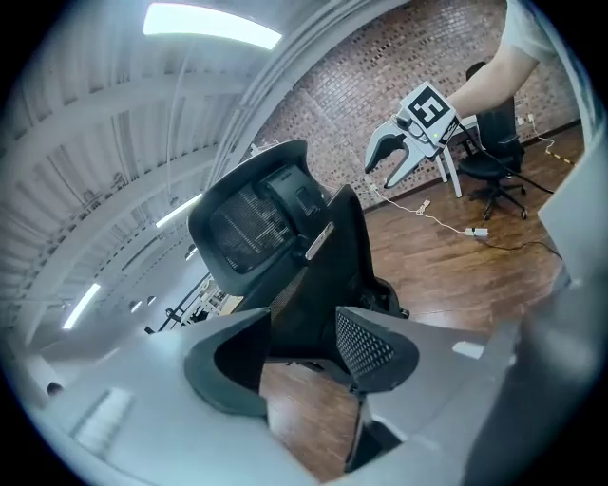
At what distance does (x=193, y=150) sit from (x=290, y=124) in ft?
6.382

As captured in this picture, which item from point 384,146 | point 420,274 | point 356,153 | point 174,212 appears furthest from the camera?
point 174,212

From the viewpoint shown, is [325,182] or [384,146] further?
[325,182]

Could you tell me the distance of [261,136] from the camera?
91.48 inches

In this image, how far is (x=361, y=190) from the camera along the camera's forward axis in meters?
2.277

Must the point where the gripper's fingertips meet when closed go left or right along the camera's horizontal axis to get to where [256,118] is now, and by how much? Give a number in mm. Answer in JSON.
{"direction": "left", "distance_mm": 887}

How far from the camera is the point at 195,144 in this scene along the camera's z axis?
2.031 m

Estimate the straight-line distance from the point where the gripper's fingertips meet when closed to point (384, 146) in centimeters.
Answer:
31.2

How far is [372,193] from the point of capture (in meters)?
2.218

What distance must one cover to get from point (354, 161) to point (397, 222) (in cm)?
113.4

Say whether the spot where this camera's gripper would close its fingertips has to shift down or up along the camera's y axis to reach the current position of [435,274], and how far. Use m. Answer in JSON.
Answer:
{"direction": "down", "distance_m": 0.238}

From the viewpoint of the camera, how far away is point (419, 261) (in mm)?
1128

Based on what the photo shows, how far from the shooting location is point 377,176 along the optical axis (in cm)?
200.2

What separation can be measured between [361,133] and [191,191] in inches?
170.93

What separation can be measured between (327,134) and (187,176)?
8.652 feet

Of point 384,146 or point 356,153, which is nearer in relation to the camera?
point 384,146

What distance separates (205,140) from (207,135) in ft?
0.489

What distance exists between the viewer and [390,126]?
7.97 inches

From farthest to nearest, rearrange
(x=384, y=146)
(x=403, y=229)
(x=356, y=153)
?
1. (x=356, y=153)
2. (x=403, y=229)
3. (x=384, y=146)

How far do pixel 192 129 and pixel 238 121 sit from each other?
802mm

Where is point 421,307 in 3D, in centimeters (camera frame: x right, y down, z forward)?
(88.3, 50.7, 84.1)

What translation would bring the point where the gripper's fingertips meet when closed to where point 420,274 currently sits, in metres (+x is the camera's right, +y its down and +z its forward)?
(1.010, 0.253, 0.923)

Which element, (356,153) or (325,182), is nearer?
(356,153)

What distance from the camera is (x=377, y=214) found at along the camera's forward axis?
221.0cm

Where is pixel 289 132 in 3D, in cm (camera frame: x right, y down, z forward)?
(-24.9, -183.5, 209.6)

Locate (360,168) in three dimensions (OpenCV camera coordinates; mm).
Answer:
(897, -1136, 2048)

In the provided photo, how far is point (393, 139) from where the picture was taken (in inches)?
8.41
